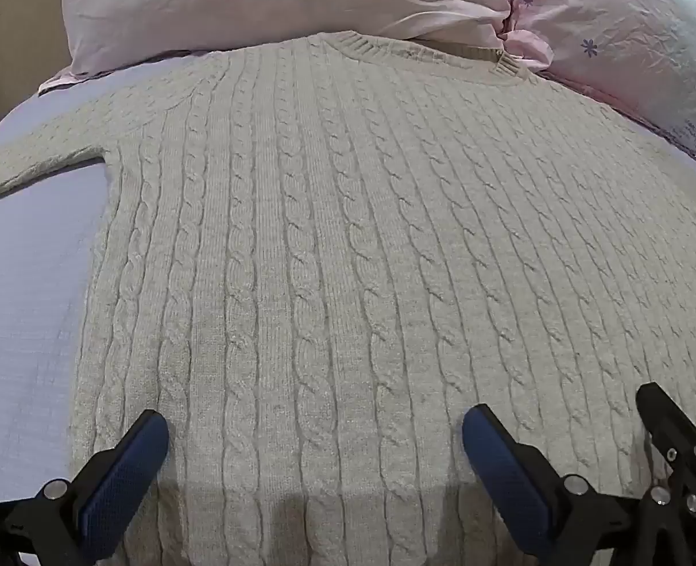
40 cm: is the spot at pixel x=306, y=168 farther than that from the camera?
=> No
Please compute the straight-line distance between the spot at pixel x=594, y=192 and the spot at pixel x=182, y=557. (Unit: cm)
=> About 29.9 cm
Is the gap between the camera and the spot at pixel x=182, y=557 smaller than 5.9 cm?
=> No
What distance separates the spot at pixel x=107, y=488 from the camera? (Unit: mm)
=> About 59 mm
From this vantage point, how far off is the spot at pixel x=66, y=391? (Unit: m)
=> About 0.103 m
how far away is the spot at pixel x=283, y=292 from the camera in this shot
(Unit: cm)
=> About 13.3 cm
